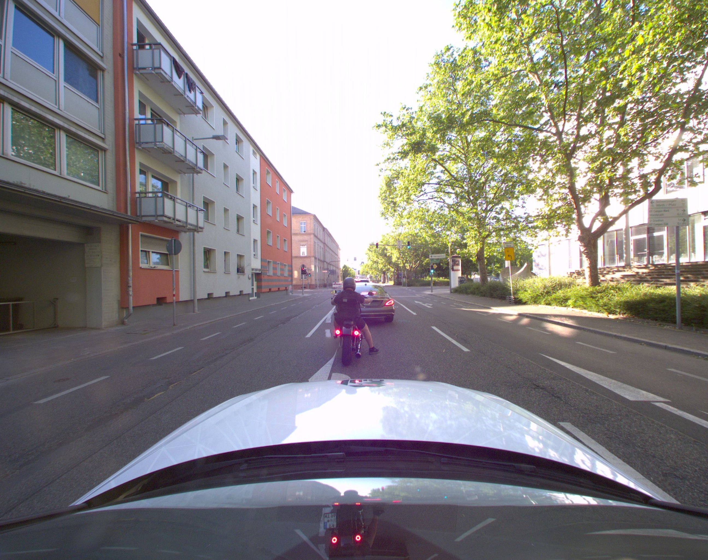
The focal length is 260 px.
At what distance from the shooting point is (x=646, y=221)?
7247 millimetres

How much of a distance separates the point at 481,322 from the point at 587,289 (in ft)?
17.9

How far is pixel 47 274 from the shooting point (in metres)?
9.07

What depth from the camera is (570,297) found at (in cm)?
1136

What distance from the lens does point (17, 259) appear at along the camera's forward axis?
9.14 m

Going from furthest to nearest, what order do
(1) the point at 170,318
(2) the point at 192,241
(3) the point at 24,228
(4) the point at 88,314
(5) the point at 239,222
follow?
(5) the point at 239,222, (2) the point at 192,241, (1) the point at 170,318, (4) the point at 88,314, (3) the point at 24,228

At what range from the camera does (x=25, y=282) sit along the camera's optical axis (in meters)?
9.10

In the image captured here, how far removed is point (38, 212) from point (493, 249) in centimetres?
2934

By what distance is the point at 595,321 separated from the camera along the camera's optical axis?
869 centimetres

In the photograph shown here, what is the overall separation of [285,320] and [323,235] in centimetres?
5135

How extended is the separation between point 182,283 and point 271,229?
1313 cm

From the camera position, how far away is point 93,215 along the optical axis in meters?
7.85

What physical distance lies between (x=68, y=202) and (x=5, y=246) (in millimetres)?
5103

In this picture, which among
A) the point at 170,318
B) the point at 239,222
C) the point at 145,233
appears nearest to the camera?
the point at 145,233

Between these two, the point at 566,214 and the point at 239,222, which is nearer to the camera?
the point at 566,214

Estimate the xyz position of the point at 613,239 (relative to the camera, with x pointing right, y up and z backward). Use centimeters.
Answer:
(2535, 383, -2640)

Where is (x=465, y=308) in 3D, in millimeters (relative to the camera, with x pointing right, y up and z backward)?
(5707, -1562, -14141)

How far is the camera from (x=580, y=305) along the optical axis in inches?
425

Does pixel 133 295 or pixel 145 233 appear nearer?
pixel 133 295

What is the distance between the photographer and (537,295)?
43.6ft

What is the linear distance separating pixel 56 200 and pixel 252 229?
560 inches

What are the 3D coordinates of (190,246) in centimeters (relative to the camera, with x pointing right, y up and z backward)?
(-834, 155, -1312)

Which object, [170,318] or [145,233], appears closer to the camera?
[145,233]
